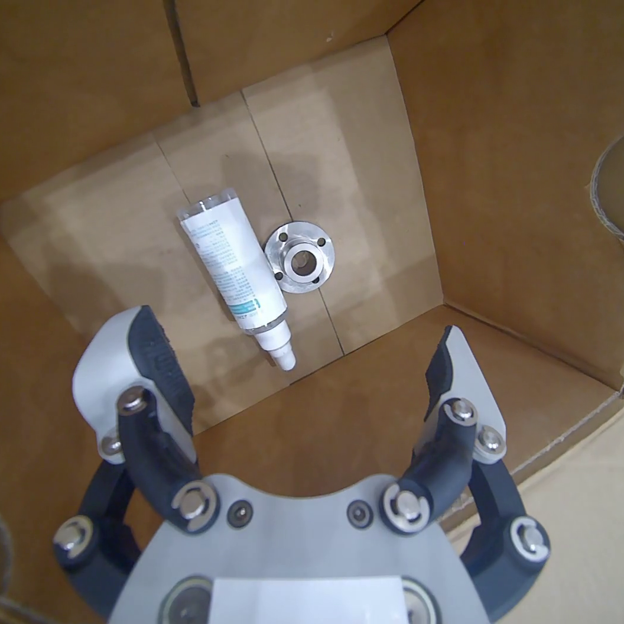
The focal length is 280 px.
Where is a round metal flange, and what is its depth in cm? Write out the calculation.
Pixel: (306, 256)
Edges: (288, 223), (316, 288)
Apparent span = sqrt((316 - 288)^2 + (288 - 223)^2) = 71 px
Real span: about 5.5 cm
Depth = focal length * real span / apparent span = 280 * 5.5 / 71 = 21.7 cm
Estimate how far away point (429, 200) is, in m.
0.237
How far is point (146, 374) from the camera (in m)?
0.089
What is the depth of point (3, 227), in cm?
17.0
